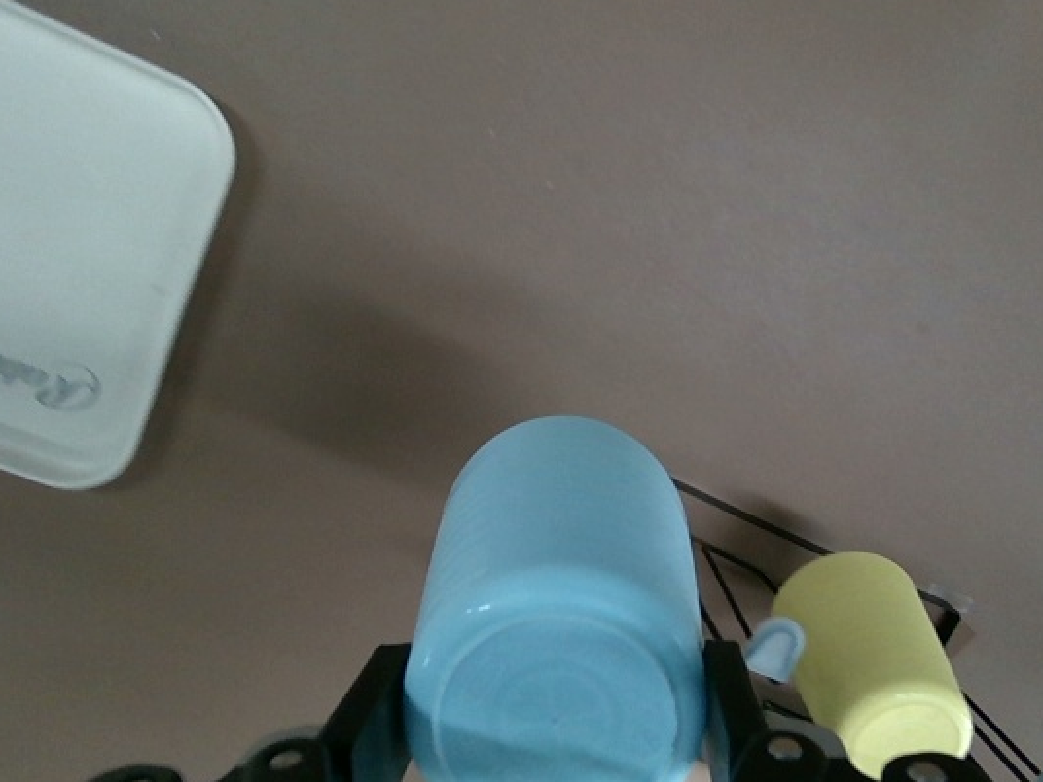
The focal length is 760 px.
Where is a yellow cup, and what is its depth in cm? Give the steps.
Position in the image: (872, 664)
Opposite edges: (802, 696), (936, 638)
Span in pixels = sqrt((936 - 802)**2 + (696 - 638)**2) = 146 px
Physical span ~ 6.6 cm
Distance = focal length * physical span / span in pixels = 760 * 6.6 / 146 = 34.4 cm
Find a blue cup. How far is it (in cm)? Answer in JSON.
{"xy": [553, 646], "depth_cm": 13.1}
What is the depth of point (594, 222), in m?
0.402
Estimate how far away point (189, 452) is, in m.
0.406
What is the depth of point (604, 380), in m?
0.421
